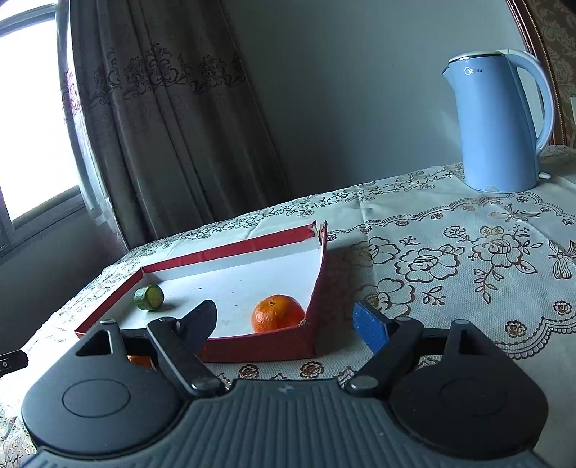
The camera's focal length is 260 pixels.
### What is the distance between the camera and point (382, 155)? (Unit: cm) Round it. Spell it out.
One hundred one centimetres

### Guess how far point (79, 93) is from the lens. (Unit: cm) Round it. Spell it out.
Sixty centimetres

### Tell which is farther away: point (314, 164) or point (82, 272).
Point (314, 164)

### Which one is farther, camera-wise: point (104, 345) or point (123, 116)?
Point (123, 116)

### Estimate the camera's range to point (327, 316). (Unit: cm) Round it. Spell it out.
Twenty-three centimetres

